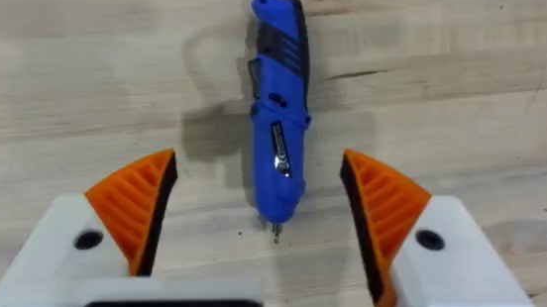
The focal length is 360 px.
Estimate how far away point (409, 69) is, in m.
0.364
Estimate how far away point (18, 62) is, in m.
0.326
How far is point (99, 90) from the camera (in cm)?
33.7
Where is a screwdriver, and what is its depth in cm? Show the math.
Position in the image: (280, 113)
Endpoints: (250, 115), (309, 114)
Size in pixels = sqrt((309 - 250)^2 + (115 - 114)^2) = 59 px
Actual size ≈ 5.2 cm
Distance = focal length * actual size / size in pixels = 360 * 5.2 / 59 = 31.7 cm
